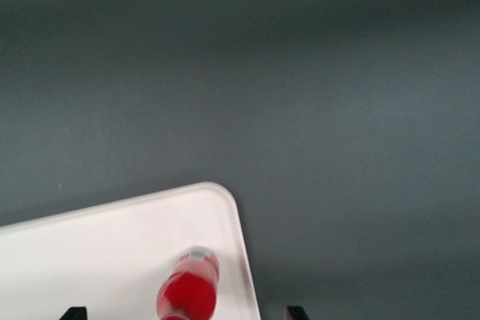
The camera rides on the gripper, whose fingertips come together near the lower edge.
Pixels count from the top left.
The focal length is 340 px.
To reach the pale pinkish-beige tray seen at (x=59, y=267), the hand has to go left.
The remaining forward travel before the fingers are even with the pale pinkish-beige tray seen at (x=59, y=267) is 0.199 m.
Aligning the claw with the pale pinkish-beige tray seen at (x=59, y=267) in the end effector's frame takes 0.146 m left and 0.047 m down.
